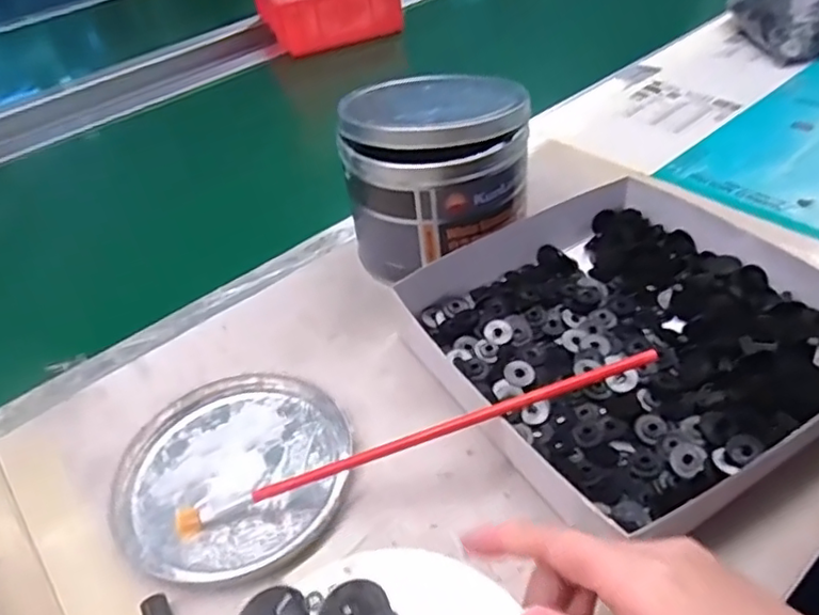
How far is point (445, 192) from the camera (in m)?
0.395
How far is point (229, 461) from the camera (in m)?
0.353
